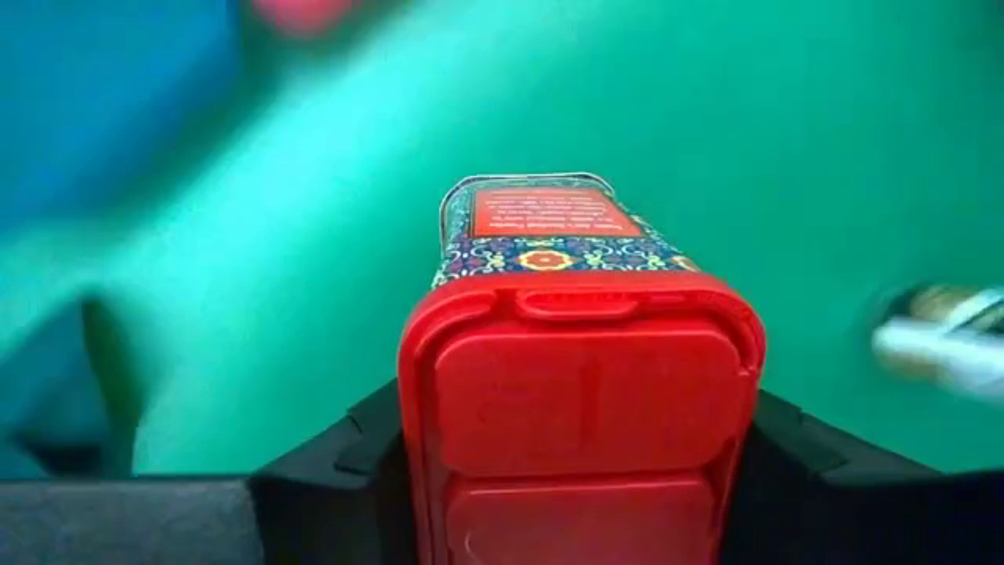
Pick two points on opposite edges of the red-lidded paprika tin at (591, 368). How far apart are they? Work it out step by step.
Real span: about 4.6 cm
Endpoints: (399, 368), (761, 368)
Span in pixels = 761 - 399 = 362 px
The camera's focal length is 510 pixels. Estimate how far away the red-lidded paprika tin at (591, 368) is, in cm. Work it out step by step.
Depth = focal length * real span / span in pixels = 510 * 4.6 / 362 = 6.5 cm
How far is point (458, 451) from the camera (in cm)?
6.6
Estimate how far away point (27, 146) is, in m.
0.21
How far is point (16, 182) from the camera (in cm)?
20.7
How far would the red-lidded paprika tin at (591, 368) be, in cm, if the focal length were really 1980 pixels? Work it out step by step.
Depth = focal length * real span / span in pixels = 1980 * 4.6 / 362 = 25.2 cm
